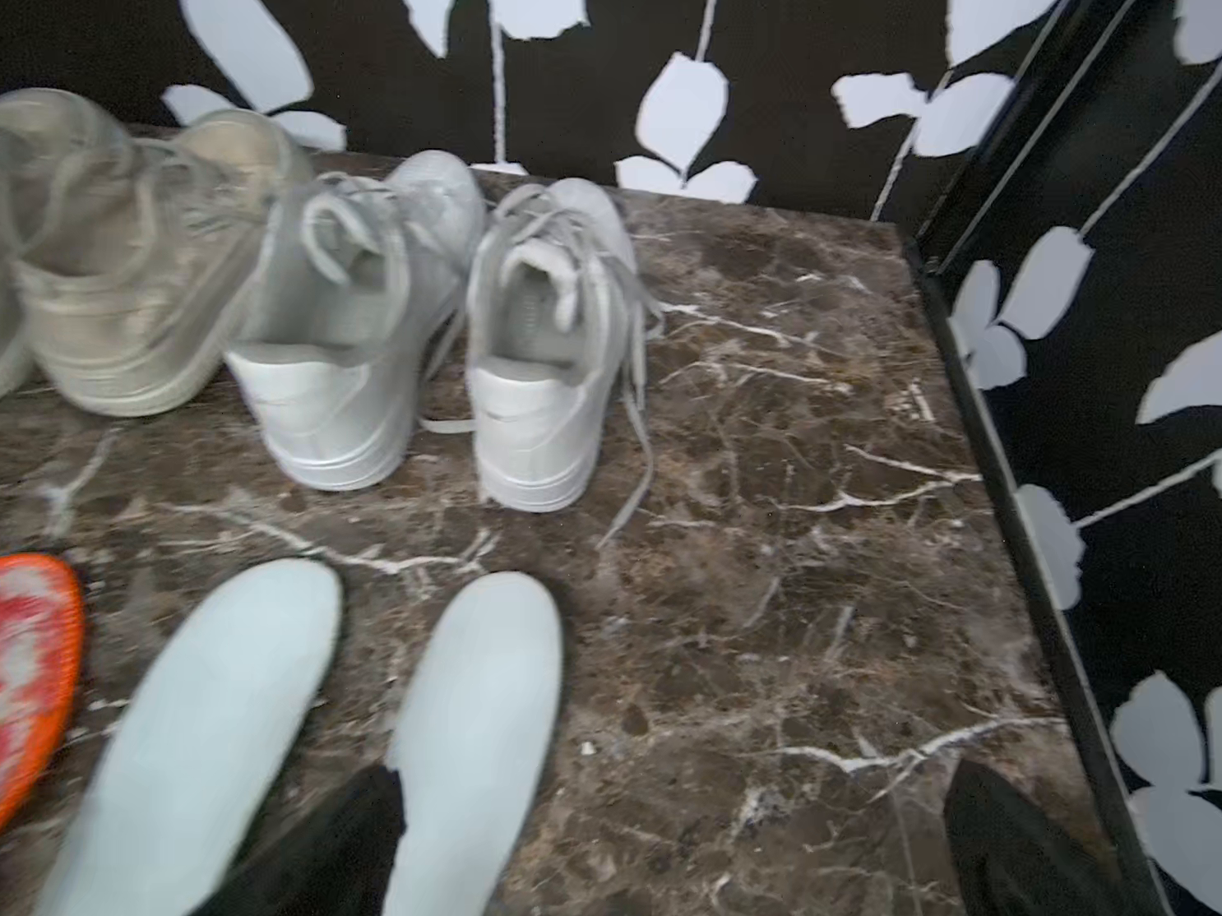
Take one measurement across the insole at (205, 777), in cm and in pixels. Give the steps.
Real size ≈ 7.9 cm
Endpoints: (116, 732), (259, 804)
Apparent size = √((259 − 116)² + (804 − 732)²) = 160 px
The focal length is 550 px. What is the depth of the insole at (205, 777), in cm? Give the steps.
Depth = focal length × real size ÷ apparent size = 550 × 7.9 ÷ 160 = 27.2 cm
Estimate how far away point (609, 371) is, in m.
0.340
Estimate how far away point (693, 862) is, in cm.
29.8
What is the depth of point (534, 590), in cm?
33.9
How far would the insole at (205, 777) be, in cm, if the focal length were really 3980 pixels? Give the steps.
Depth = focal length × real size ÷ apparent size = 3980 × 7.9 ÷ 160 = 196.5 cm
